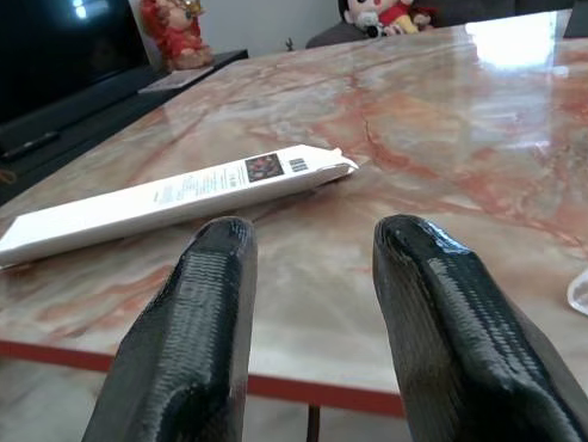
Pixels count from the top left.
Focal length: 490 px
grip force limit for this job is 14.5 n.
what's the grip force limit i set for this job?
the grip force limit is 14.5 n.
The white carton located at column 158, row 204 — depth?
about 377 millimetres
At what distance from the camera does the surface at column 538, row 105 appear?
about 489 millimetres
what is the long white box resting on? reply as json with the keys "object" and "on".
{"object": "long white box", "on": "marble-patterned table"}
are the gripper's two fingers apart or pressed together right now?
the two fingers are apart, with a clear gap between them.
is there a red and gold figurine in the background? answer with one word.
yes
